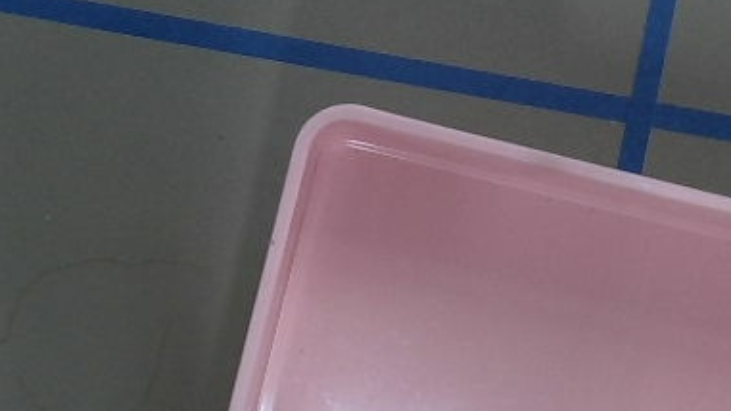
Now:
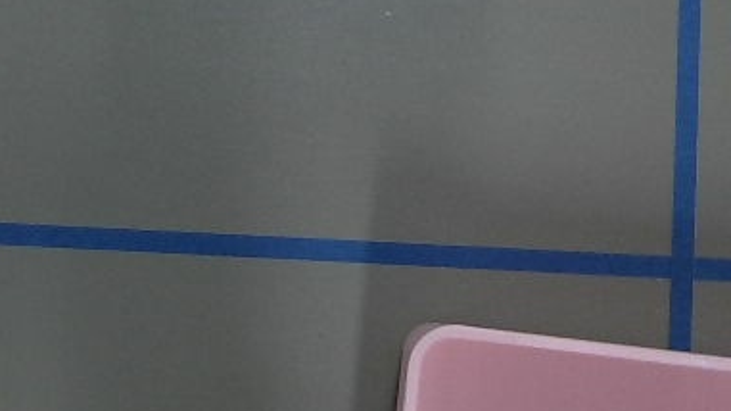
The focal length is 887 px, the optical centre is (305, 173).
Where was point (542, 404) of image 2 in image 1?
[458, 242]
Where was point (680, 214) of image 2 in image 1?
[648, 50]
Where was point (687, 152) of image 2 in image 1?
out of view
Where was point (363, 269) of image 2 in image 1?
[277, 68]
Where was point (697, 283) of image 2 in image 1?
[655, 132]
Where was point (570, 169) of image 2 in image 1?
out of view
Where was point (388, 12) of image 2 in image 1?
out of view
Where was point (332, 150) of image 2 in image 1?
out of view
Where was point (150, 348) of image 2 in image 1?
[25, 126]
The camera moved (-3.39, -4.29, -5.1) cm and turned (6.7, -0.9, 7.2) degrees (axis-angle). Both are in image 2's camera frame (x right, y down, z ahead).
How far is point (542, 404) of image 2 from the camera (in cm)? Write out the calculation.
Same point in image 1: (458, 242)
Lens distortion: small
Without the rotation = (458, 242) rotated by (-6.7, 0.9, -7.2) degrees = (489, 327)
Parallax in y = 327 - 404 = -77 px
Pixels from centre = 327 - 173 = 154 px
Depth = (focal length · move down - pixels from centre · move ahead) / parallax = (887 · (-4.29) - 154 · (-5.1)) / (-77) = (-3805.23 - (-785.4)) / (-77) = -3019.83 / (-77) = 39.2 cm
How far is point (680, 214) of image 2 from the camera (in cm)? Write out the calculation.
Same point in image 1: (648, 50)
Lens distortion: small
Without the rotation = (648, 50) rotated by (-6.7, 0.9, -7.2) degrees = (648, 111)
Parallax in y = 111 - 214 = -103 px
Pixels from centre = 111 - 173 = -62 px
Depth = (focal length · move down - pixels from centre · move ahead) / parallax = (887 · (-4.29) - (-62) · (-5.1)) / (-103) = (-3805.23 - 316.2) / (-103) = -4121.43 / (-103) = 40.0 cm
